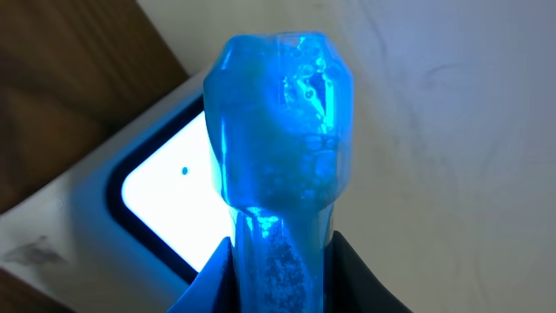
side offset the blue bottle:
0.001 meters to the right
